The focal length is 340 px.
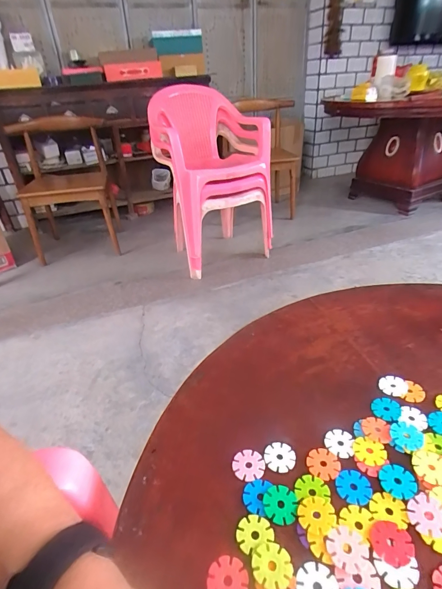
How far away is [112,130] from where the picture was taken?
6.899ft

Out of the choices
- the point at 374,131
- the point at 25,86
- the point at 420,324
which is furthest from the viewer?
the point at 374,131

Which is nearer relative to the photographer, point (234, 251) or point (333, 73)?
point (234, 251)

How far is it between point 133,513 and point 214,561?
0.085 meters

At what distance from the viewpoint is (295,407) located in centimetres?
40.6

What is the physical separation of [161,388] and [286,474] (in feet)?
2.772

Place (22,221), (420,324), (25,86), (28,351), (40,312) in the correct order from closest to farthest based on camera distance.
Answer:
(420,324) < (28,351) < (40,312) < (25,86) < (22,221)

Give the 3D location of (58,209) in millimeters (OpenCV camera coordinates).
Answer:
(-974, -506, 2024)

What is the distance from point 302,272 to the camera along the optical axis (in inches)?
66.67

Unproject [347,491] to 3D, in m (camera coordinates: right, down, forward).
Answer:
(0.118, 0.184, 0.319)

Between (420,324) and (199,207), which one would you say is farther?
(199,207)

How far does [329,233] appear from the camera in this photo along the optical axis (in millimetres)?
1979

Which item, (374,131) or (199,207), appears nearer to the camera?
(199,207)

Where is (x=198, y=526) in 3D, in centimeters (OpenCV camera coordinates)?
(-2.0, 20.4, 30.0)

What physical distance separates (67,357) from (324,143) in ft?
7.911

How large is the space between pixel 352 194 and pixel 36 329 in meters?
2.060

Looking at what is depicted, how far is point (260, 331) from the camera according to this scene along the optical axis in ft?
1.728

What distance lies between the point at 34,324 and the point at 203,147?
1.146m

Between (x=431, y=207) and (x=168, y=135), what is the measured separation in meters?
1.644

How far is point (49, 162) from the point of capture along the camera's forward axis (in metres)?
2.040

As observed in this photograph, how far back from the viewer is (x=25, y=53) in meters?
1.816

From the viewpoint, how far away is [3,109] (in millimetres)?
1721

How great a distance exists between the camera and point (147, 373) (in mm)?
1187
